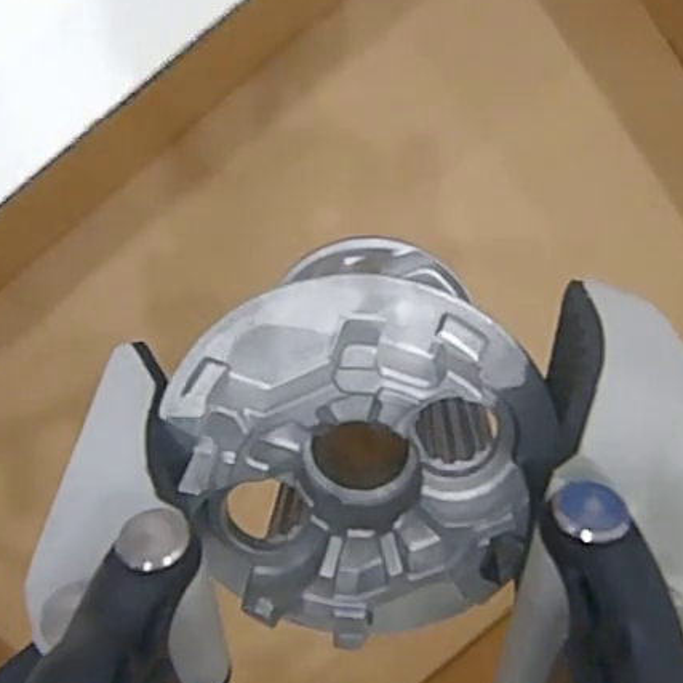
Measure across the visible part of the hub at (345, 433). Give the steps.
Actual size: about 5.6 cm
Endpoints: (249, 303), (471, 603)
Apparent size = sqrt((471 - 249)^2 + (603 - 303)^2) = 373 px
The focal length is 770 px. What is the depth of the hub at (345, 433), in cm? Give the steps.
Depth = focal length * actual size / apparent size = 770 * 5.6 / 373 = 11.6 cm
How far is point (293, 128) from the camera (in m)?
0.238
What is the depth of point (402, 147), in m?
0.246
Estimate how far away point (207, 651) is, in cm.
9.2
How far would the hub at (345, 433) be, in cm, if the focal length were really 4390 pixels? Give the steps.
Depth = focal length * actual size / apparent size = 4390 * 5.6 / 373 = 65.9 cm
